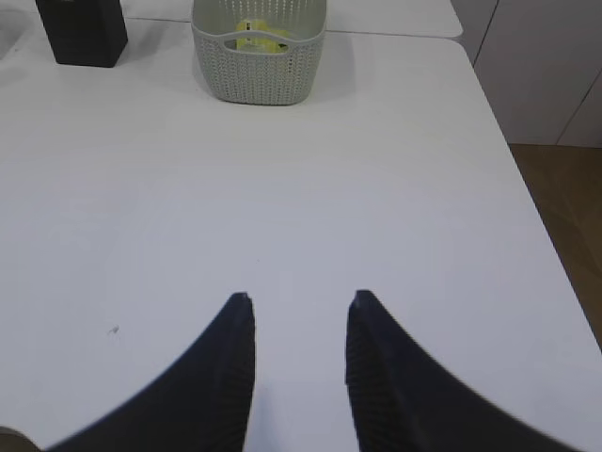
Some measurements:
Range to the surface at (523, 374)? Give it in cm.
Approximately 35.3 cm
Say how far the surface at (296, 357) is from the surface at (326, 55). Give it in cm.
Approximately 44.4 cm
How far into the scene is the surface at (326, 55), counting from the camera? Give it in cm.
Approximately 64.9 cm
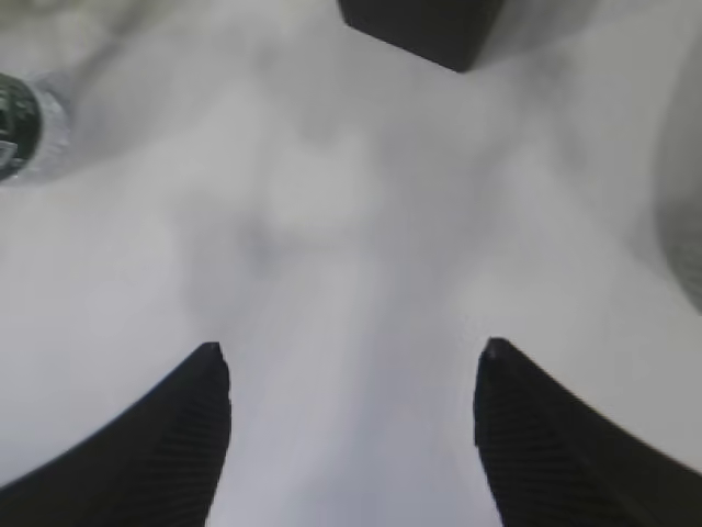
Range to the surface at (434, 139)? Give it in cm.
Approximately 28.0 cm
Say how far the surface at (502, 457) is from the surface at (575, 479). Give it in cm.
Approximately 3.0 cm
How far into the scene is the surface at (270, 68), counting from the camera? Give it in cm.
Approximately 29.5 cm
